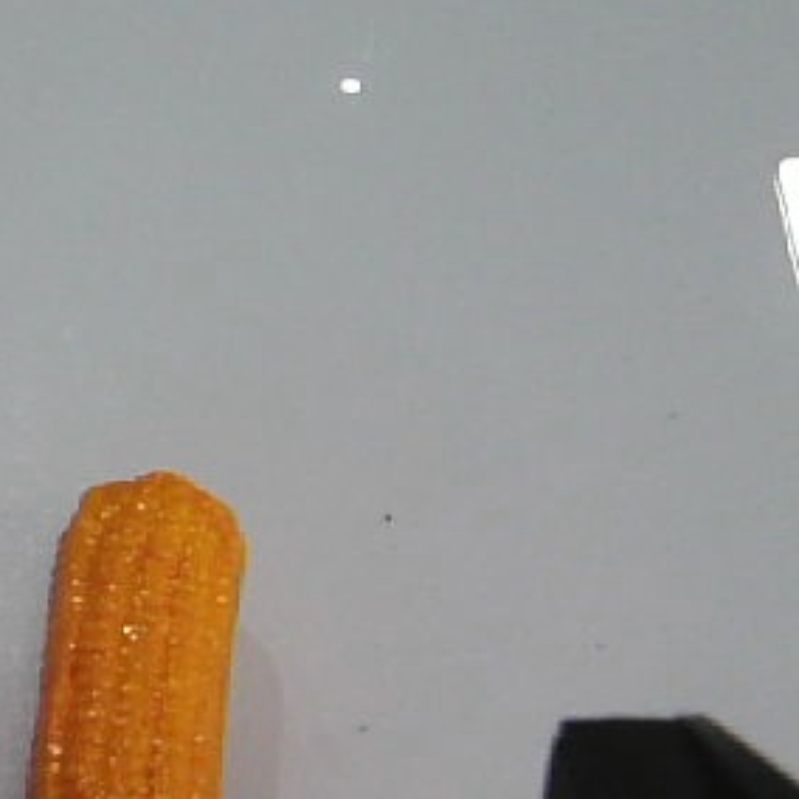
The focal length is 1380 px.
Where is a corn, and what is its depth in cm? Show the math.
Position in the image: (125, 769)
Edge pixels: (33, 769), (221, 787)
Size in pixels = √((221 − 33)² + (787 − 769)²) = 189 px
Actual size ≈ 4.0 cm
Distance from the camera = focal length × actual size / size in pixels = 1380 × 4.0 / 189 = 29.2 cm
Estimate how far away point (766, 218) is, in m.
0.458
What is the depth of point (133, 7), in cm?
52.0
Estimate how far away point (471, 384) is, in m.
0.409
